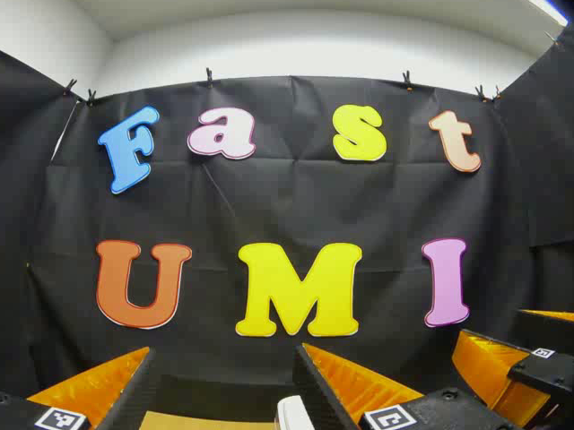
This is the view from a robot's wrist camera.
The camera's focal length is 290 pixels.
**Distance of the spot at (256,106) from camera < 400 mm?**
no

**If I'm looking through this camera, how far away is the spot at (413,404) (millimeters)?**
71 mm

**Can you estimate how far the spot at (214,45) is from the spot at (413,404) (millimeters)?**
1983 mm

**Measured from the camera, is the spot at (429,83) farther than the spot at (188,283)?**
yes

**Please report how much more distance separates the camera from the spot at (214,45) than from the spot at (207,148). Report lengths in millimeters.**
644 mm

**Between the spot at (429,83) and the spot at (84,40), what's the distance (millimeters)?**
2139 mm

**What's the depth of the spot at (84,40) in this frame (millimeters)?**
1237 mm

